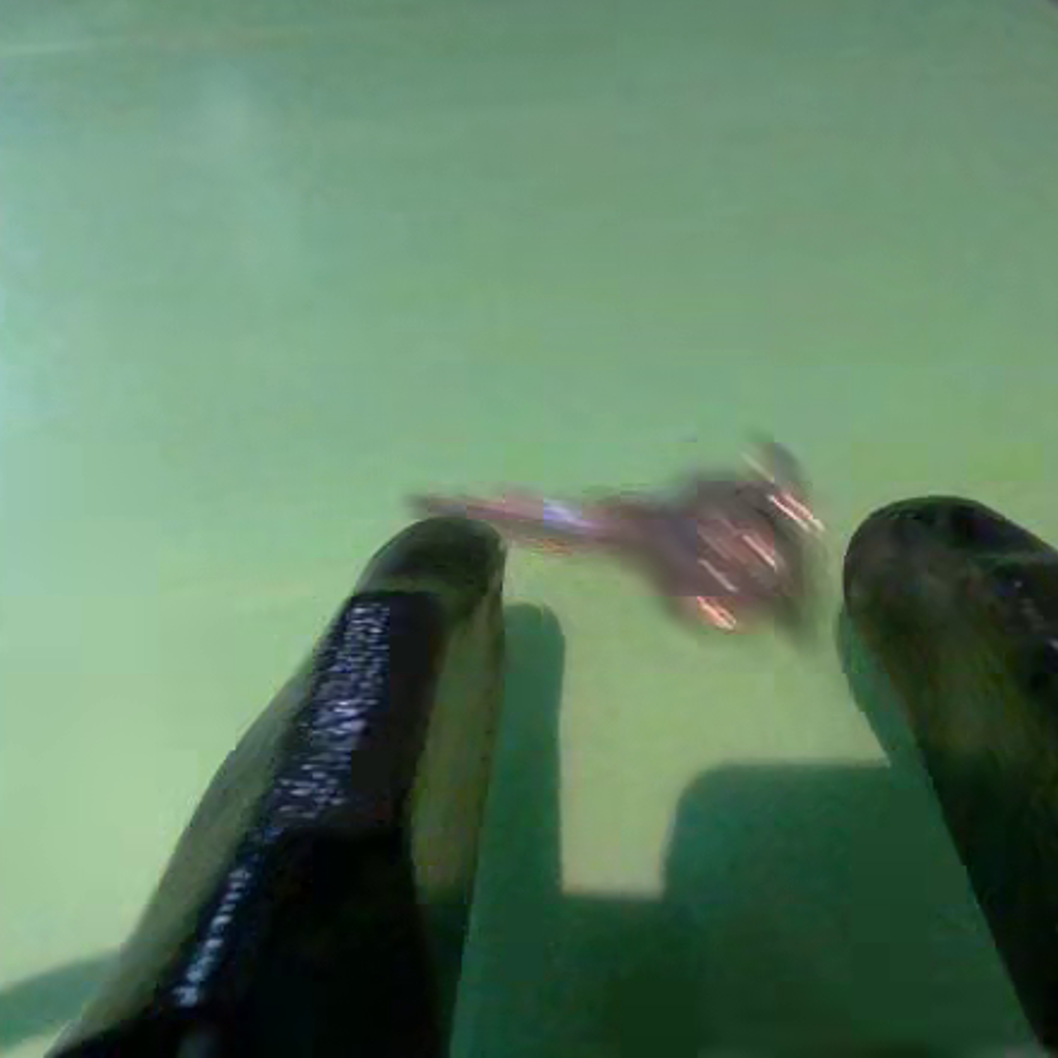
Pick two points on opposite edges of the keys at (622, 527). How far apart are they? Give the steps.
Actual size ≈ 5.6 cm
Opposite edges: (416, 514), (816, 541)
Size in the image = √((816 − 416)² + (541 − 514)²) = 401 px
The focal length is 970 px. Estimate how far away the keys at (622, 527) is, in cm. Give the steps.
Distance = focal length × actual size / size in the image = 970 × 5.6 / 401 = 13.5 cm
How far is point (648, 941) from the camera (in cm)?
9.7
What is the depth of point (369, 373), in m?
0.159
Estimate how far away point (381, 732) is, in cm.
6.5
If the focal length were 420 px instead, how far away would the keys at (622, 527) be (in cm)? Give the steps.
Distance = focal length × actual size / size in the image = 420 × 5.6 / 401 = 5.9 cm
